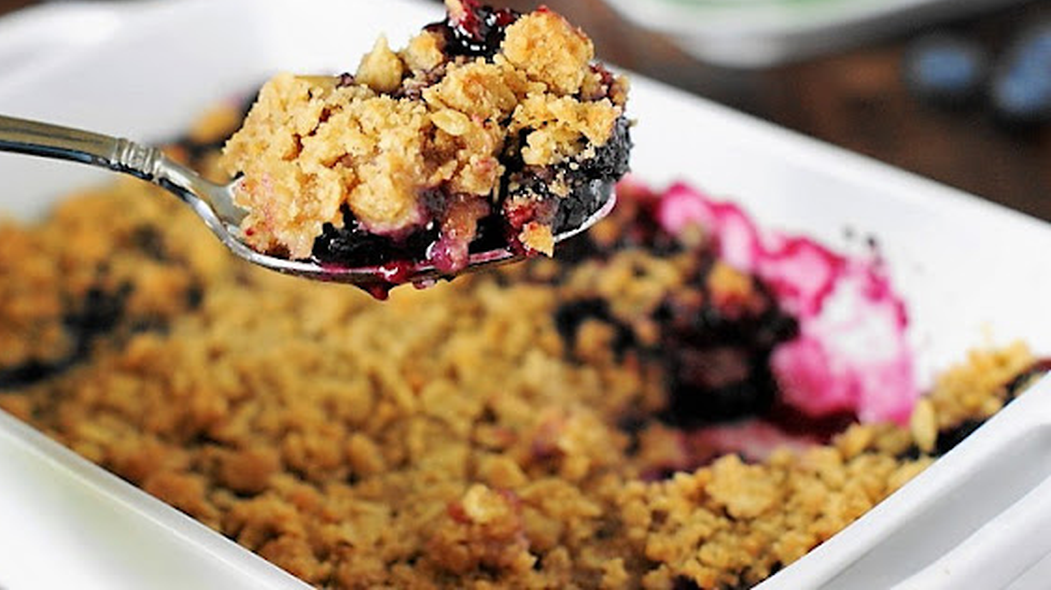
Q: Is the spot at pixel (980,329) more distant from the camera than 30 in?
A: No
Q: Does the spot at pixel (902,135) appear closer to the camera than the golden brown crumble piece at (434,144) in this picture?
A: No
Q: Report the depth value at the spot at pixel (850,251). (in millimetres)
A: Approx. 341 mm
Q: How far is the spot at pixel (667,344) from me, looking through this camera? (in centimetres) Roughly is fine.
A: Approx. 35 cm
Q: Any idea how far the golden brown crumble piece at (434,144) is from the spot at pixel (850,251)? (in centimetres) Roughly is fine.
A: Approx. 7 cm
